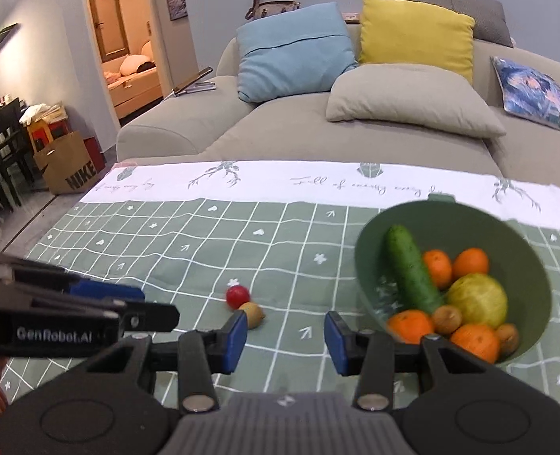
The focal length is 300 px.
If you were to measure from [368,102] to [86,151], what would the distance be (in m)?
1.826

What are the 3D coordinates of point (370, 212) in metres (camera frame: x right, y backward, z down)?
(0.131, -0.422, -0.024)

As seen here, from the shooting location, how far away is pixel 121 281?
0.354 meters

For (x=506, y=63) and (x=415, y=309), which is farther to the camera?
(x=506, y=63)

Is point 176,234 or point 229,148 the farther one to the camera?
point 229,148

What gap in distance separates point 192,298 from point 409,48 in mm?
1041

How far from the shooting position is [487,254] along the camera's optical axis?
0.271 meters

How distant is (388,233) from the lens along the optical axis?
28.8cm

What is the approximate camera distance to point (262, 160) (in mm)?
618

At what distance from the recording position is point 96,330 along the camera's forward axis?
0.099 meters

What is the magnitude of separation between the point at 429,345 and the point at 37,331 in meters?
0.136

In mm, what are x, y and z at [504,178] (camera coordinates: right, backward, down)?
(443, -463, -106)

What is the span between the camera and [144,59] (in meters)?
3.685

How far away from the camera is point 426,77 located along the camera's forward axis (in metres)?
0.683

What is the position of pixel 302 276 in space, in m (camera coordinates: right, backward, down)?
(0.025, -0.338, 0.056)

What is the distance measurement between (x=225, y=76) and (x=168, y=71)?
6.330 ft

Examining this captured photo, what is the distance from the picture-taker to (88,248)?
0.441 metres

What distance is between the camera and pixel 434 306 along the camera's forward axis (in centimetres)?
23.2

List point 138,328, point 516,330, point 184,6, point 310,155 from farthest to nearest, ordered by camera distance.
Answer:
point 184,6, point 310,155, point 516,330, point 138,328

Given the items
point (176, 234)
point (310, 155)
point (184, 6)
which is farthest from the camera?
point (184, 6)

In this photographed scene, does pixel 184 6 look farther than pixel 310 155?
Yes

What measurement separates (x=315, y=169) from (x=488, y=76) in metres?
0.932

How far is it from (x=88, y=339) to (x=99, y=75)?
2435mm
